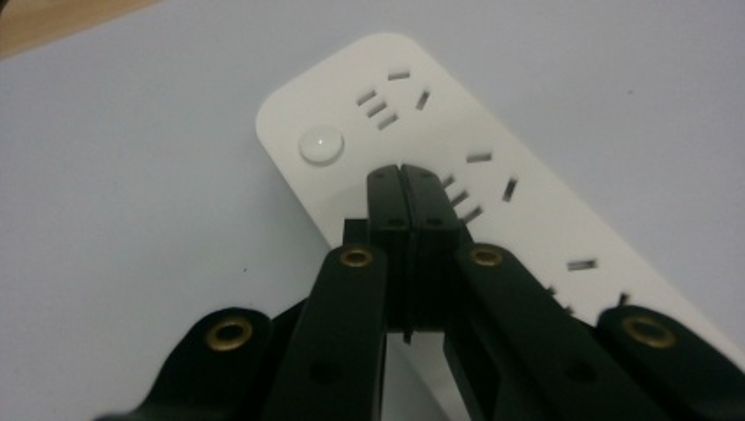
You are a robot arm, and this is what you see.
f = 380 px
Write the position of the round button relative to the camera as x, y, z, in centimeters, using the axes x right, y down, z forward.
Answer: -1.7, -2.3, 12.6
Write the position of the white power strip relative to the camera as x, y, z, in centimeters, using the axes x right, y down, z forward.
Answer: 0.1, -3.5, 13.0
